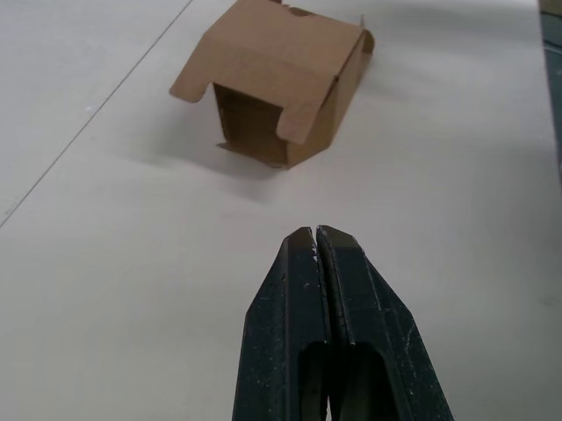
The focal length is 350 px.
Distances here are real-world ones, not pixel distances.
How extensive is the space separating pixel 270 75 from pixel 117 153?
145 mm

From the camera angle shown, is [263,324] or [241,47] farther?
[241,47]

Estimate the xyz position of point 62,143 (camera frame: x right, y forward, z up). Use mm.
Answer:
(-188, 294, 57)

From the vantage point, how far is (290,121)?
227mm

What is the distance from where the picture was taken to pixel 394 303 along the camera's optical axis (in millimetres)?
67

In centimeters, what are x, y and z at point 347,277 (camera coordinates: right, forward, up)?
(1.3, 6.8, -1.3)

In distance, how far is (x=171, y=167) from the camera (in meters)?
0.27

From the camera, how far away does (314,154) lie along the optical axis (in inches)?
10.99

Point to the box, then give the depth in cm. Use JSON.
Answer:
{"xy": [277, 83], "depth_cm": 23.7}

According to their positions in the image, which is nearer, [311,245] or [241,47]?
[311,245]

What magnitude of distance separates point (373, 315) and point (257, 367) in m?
0.02

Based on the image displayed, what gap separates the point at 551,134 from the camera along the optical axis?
0.29 m

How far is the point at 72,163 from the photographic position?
28.1cm

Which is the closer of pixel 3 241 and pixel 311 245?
pixel 311 245

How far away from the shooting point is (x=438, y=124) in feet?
0.97

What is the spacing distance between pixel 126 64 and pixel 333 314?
14.82 inches

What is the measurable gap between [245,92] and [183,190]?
3.40 inches

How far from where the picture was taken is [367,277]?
69 mm
